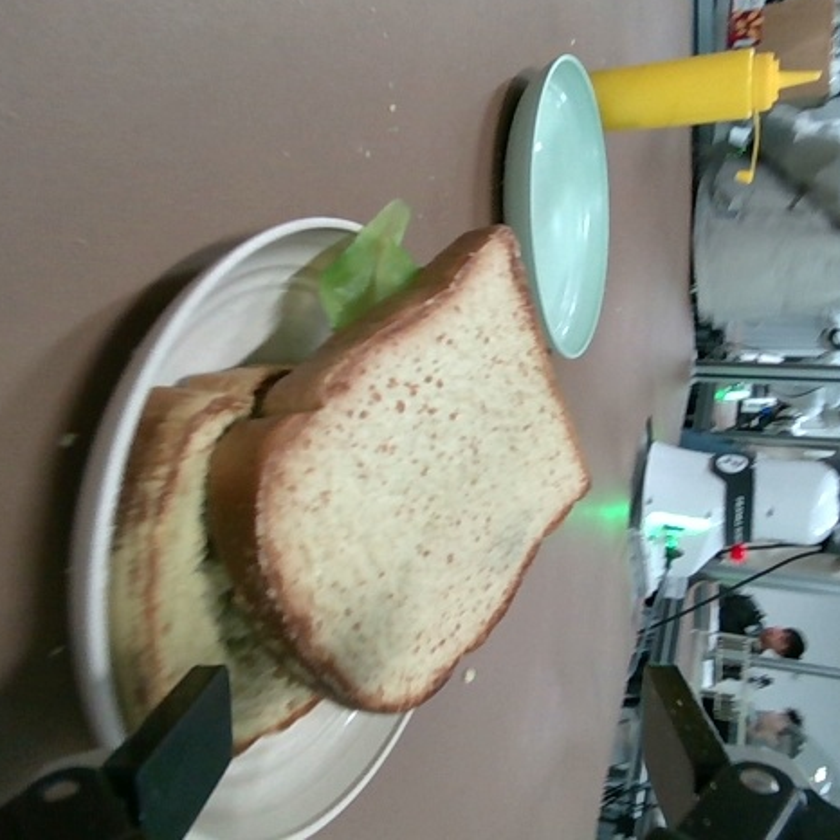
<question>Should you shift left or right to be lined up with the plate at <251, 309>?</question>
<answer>left</answer>
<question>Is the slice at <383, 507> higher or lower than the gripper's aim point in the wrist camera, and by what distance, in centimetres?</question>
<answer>3.3 up</answer>
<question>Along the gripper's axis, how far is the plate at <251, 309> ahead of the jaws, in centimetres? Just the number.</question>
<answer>5.7</answer>
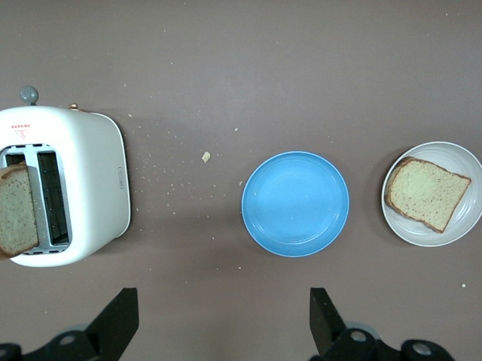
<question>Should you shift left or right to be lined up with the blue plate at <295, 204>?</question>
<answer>right</answer>
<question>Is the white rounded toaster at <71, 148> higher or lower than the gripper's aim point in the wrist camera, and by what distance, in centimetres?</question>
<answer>8.9 up</answer>
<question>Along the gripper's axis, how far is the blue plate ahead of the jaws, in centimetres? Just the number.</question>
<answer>39.0</answer>
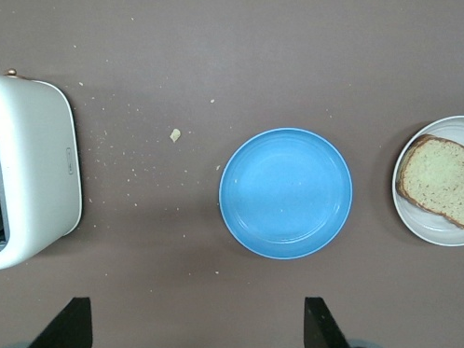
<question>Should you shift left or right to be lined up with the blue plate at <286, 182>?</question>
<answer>right</answer>
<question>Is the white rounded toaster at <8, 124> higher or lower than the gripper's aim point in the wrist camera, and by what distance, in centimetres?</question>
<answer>8.9 up</answer>
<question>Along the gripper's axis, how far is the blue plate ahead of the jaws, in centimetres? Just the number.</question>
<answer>38.9</answer>
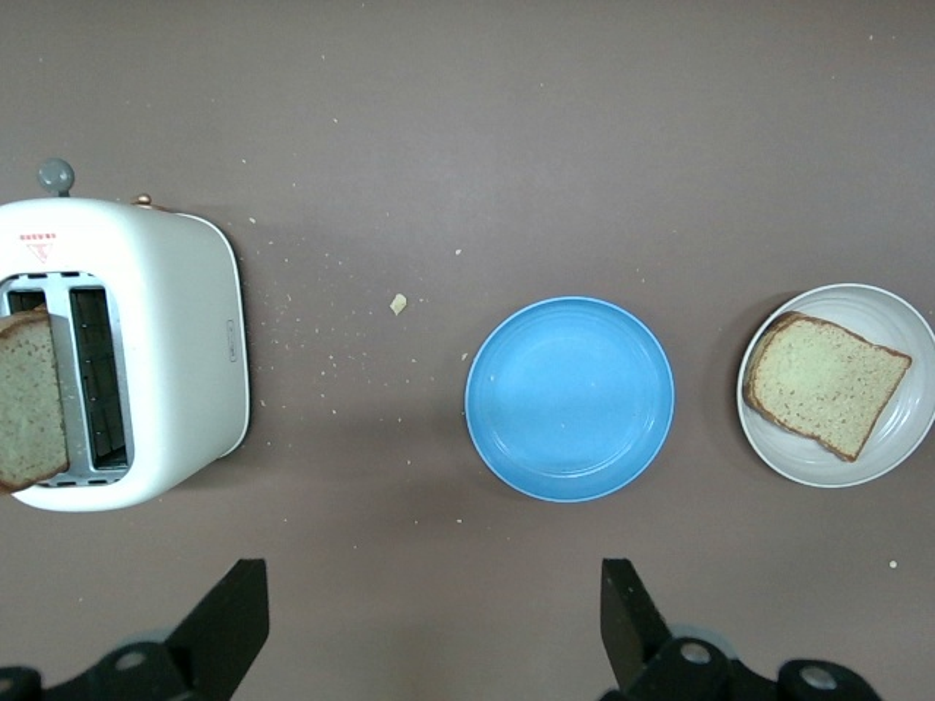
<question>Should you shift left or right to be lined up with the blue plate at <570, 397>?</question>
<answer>right</answer>
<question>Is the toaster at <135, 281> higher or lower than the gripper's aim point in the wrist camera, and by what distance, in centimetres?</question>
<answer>9.4 up</answer>
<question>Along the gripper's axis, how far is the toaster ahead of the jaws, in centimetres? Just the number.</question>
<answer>22.6</answer>
